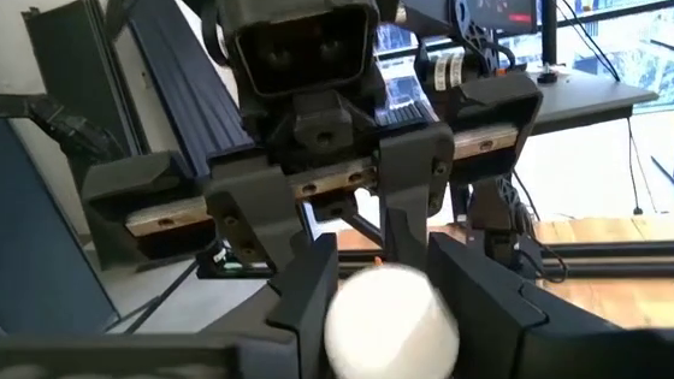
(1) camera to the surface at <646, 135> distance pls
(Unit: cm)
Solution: 275.2 centimeters
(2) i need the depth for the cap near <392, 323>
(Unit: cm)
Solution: 7.6 centimeters
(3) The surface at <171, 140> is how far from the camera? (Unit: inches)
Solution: 107.8 inches
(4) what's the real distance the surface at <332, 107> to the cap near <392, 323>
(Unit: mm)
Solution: 82 millimeters
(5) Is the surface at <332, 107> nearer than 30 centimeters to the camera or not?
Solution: yes
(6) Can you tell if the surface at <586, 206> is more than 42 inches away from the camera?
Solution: yes
